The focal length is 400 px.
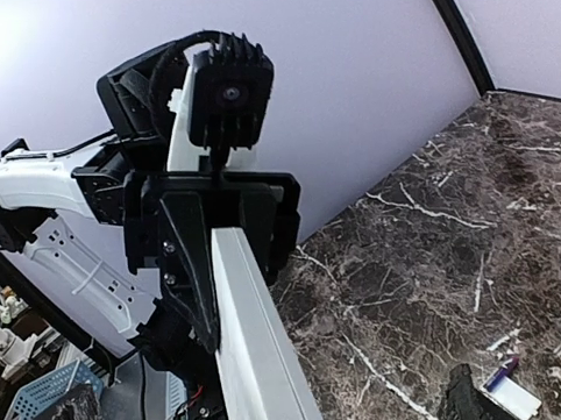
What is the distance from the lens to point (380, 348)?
0.443m

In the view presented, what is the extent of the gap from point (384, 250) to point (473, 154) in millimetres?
229

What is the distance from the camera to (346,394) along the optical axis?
41.8 cm

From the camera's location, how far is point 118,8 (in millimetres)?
566

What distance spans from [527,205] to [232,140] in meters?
0.437

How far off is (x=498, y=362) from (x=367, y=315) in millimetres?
192

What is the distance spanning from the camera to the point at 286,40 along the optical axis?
0.650 metres

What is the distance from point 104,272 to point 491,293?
19.01 inches

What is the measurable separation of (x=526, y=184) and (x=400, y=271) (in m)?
0.217

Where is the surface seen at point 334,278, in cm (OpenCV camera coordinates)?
(8.2, 10.4, 59.6)

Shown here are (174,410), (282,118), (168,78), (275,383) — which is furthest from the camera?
(282,118)

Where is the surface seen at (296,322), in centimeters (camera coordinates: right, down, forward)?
(2.4, 16.6, 57.2)

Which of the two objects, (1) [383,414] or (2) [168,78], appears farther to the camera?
(1) [383,414]

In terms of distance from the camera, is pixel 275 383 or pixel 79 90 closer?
pixel 275 383

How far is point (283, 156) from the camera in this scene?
28.20 inches

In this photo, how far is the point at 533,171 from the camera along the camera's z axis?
19.22 inches

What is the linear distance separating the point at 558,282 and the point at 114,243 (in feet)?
2.277

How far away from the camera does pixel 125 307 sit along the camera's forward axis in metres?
0.496

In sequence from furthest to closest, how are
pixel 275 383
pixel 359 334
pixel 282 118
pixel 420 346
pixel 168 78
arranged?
pixel 282 118
pixel 359 334
pixel 420 346
pixel 168 78
pixel 275 383

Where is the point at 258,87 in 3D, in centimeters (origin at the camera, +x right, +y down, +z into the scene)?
(-0.9, -5.5, 17.3)

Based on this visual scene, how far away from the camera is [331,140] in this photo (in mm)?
727

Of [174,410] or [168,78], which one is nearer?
[168,78]

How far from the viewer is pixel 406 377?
390 mm
